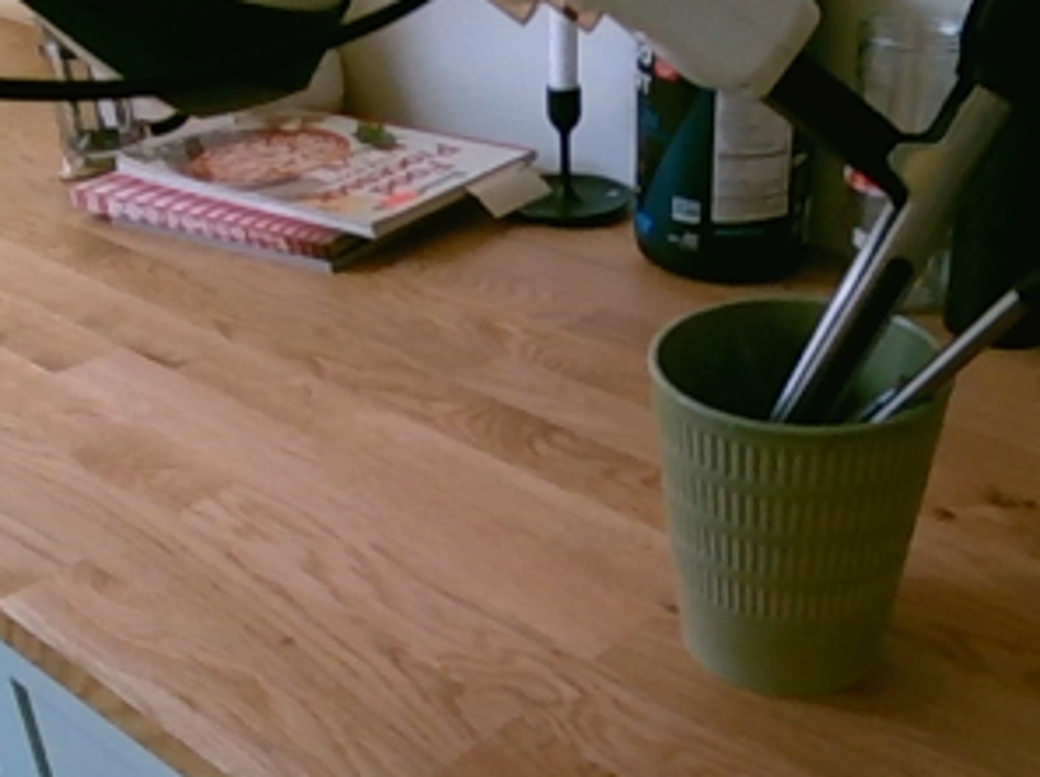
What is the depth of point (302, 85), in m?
0.447
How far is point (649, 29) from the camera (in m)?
0.441
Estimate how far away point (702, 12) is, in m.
0.438
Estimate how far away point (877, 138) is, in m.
0.537
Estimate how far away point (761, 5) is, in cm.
43.7
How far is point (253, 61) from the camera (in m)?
0.421
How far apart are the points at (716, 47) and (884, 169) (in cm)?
12.6
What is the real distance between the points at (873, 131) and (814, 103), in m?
0.027
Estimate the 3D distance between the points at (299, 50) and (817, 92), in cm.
19.9
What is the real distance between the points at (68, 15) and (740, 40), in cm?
20.3
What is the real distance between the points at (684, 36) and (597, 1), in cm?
3.0
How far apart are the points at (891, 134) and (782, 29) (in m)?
0.109
